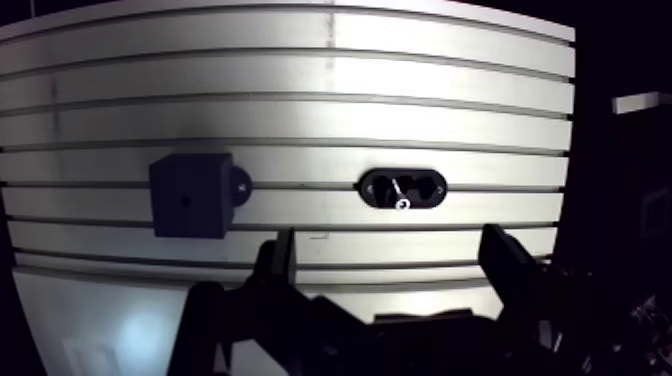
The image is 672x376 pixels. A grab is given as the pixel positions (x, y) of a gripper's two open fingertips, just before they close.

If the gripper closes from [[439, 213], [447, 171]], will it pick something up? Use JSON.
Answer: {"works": false, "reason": "slips"}

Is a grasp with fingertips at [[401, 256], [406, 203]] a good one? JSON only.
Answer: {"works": false, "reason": "finger_hits_object"}

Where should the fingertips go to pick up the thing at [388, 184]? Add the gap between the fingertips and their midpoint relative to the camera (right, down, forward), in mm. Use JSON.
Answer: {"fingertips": [[404, 164], [406, 223]], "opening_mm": 68, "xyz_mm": [92, 3, 416]}

